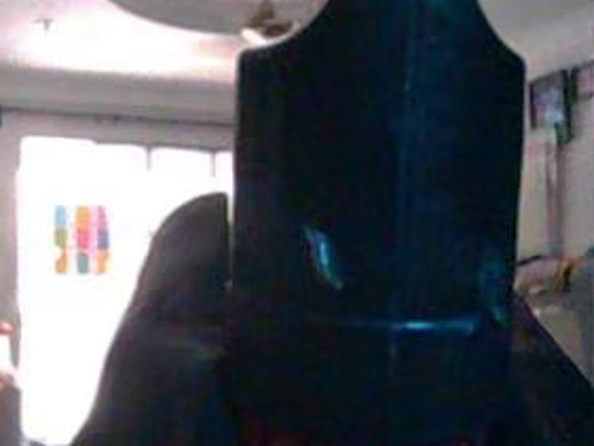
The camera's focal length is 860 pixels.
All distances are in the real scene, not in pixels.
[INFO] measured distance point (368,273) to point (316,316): 0.2 inches.
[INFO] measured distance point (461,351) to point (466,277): 0.2 inches.
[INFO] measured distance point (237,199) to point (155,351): 0.6 inches.
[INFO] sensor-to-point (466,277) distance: 2.4 inches.
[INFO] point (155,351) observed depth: 2.7 inches.
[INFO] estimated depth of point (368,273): 2.4 inches.
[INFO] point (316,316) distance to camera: 2.4 inches.
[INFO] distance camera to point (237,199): 2.5 inches.
